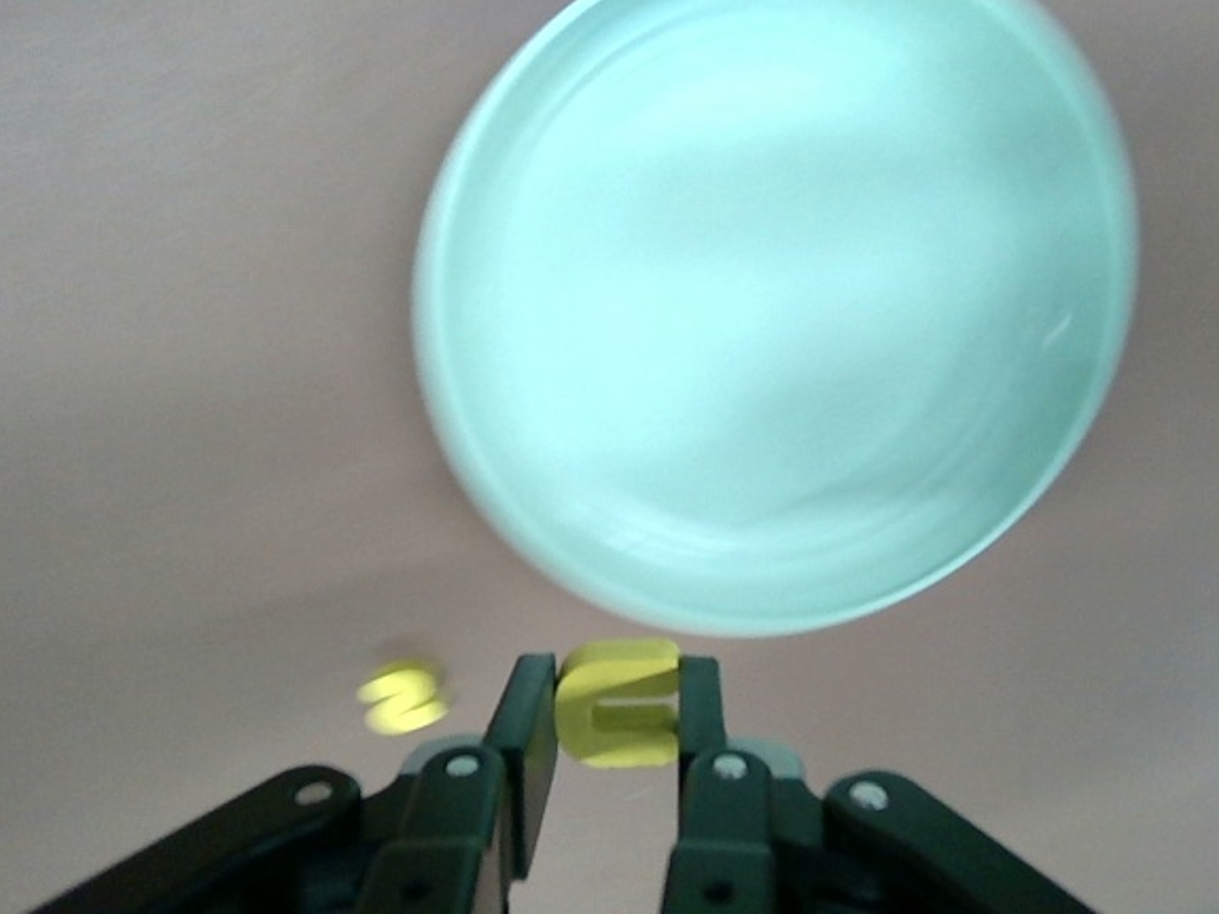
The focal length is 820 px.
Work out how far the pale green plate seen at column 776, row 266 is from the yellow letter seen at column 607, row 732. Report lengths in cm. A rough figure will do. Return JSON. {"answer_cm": 14}
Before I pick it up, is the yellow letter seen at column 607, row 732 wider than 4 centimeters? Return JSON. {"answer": false}
